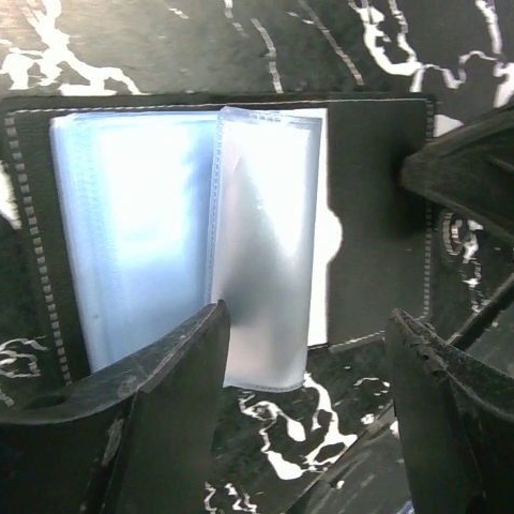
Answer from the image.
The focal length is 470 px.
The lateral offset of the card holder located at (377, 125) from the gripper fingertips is 28 mm to the right.
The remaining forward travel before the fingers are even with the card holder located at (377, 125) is 71 mm.
